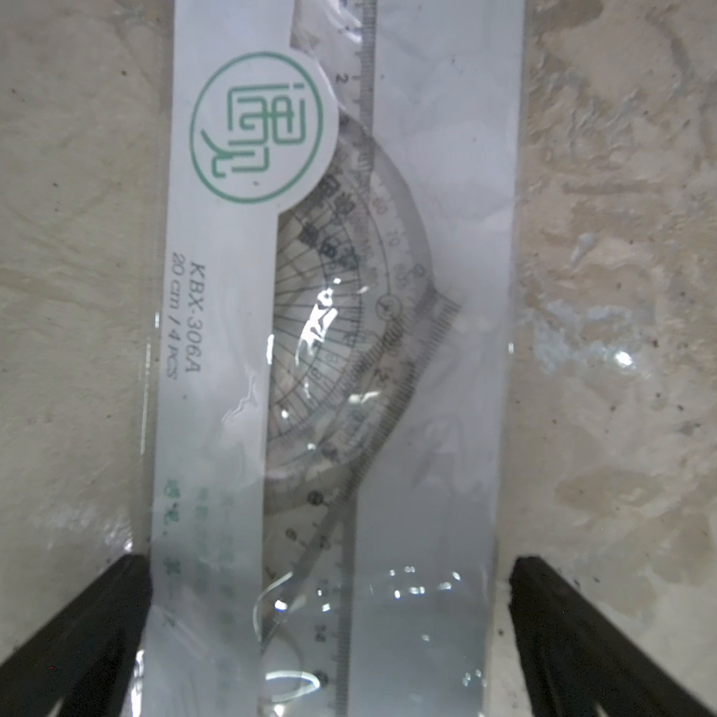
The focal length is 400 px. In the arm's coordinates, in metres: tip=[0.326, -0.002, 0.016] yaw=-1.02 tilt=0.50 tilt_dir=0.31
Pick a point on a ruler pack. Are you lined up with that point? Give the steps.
Ruler pack: pixel (336, 317)
Spot straight below the gripper: (342, 576)
Gap right in the picture ≈ -0.001 m
Gap up in the picture ≈ 0.057 m
Picture right, in the arm's axes = (cos(yaw), sin(yaw)) = (cos(-1.02), sin(-1.02)) = (0.523, -0.852)
Picture up, in the arm's axes = (-sin(yaw), cos(yaw)) = (0.852, 0.523)
Move = gap right · picture right + gap up · picture up = -0.001 · (0.523, -0.852) + 0.057 · (0.852, 0.523) = (0.048, 0.031) m
Goal = tip + move = (0.326, -0.002) + (0.048, 0.031) = (0.374, 0.029) m
Distance to move = √(0.048² + 0.031²) = 0.057 m
Lined up (within 0.02 m)? 0.057 ≥ 0.02, so no
